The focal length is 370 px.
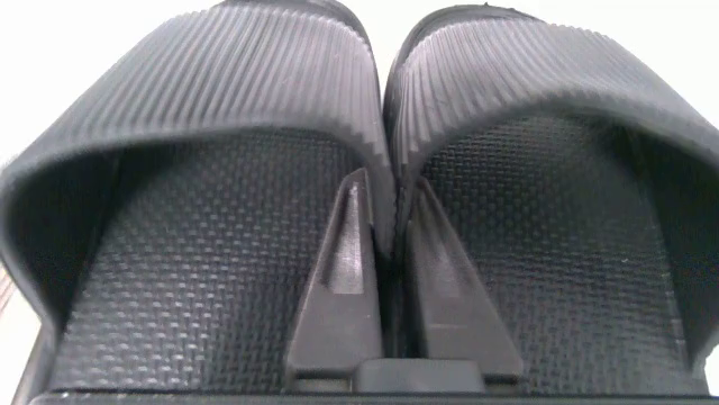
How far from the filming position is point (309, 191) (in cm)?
13.7
